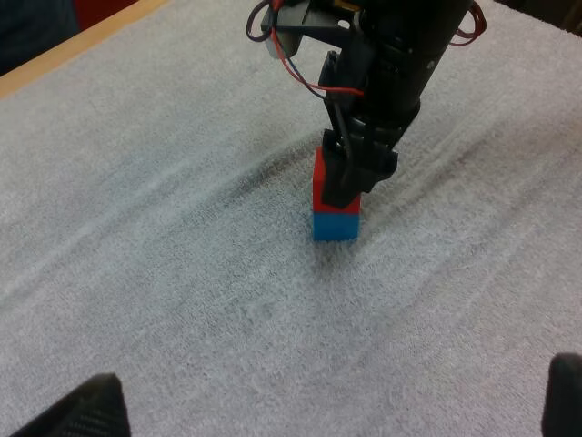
Could you estimate how far the spot at (501, 26) is from the camera?
63.6 centimeters.

From the camera, how far is the spot at (507, 196)?
49.2 centimeters.

What's the depth of the spot at (522, 259) in this frame?
45.4 centimeters.

Please report the distance between the lens and the spot at (21, 370).
41.3 centimeters.

Is the spot at (535, 345) nearer the camera than the spot at (79, 204) is? Yes or no?
Yes.

